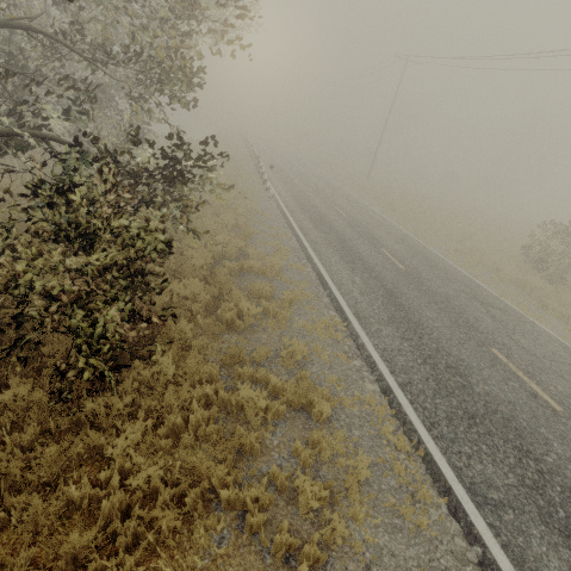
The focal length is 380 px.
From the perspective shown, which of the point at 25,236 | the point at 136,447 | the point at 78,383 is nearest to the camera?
the point at 25,236

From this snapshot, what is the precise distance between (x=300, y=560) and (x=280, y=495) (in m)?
0.84

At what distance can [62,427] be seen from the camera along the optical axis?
5.29 meters

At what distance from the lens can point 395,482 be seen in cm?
606

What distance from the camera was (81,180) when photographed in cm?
614

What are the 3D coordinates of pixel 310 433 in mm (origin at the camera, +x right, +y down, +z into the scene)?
(368, 2273, 6073)

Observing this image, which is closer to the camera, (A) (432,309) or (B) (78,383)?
(B) (78,383)

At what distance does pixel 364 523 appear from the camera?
530 centimetres

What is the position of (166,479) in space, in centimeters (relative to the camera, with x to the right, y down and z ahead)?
(-160, 257, 511)

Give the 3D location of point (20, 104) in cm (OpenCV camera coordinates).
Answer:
(-536, -367, 721)

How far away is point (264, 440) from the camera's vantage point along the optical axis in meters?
6.10

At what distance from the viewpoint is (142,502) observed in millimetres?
4919

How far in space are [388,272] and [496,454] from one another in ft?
26.7

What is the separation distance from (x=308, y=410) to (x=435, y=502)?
2.29 meters

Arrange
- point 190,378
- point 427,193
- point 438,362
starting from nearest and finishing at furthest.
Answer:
point 190,378 → point 438,362 → point 427,193

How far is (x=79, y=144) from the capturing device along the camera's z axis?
20.3 ft

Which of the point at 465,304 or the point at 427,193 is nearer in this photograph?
the point at 465,304

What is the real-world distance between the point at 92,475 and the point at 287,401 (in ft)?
10.5

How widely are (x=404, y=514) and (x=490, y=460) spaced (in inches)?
82.1

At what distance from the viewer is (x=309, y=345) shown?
894 centimetres

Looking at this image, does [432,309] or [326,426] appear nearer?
[326,426]
